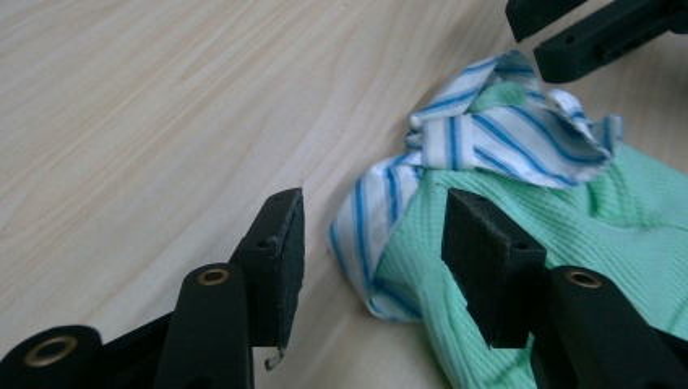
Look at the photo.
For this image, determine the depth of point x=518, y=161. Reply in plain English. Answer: 141 mm or so.
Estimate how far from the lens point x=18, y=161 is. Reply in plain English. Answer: Its depth is about 152 mm.
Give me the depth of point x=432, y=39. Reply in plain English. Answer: About 208 mm.
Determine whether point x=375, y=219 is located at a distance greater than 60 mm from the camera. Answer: Yes.
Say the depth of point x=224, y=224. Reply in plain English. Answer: It's 150 mm away.
